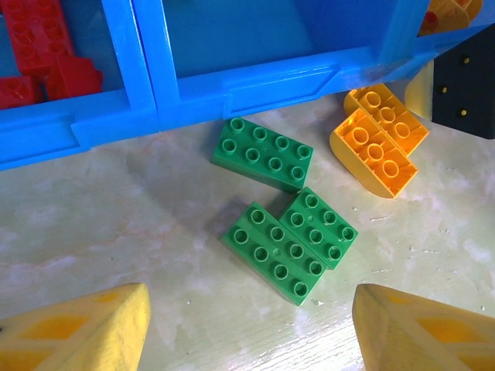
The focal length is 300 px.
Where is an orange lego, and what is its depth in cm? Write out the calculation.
Position in the image: (361, 146)
Edges: (341, 124), (402, 188)
Size in the image = √((402 − 341)² + (188 − 124)²) = 88 px
True size ≈ 6.4 cm
Distance from the camera = focal length × true size / size in the image = 300 × 6.4 / 88 = 21.8 cm
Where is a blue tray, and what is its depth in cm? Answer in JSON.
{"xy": [47, 131], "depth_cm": 14.7}
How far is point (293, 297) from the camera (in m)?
0.183
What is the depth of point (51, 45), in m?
0.181
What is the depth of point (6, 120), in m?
0.138
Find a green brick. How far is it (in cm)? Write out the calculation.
Position in the image: (250, 150)
Edges: (220, 138), (306, 171)
Size in the image = √((306 − 220)² + (171 − 138)²) = 92 px
True size ≈ 6.1 cm
Distance from the camera = focal length × true size / size in the image = 300 × 6.1 / 92 = 19.9 cm
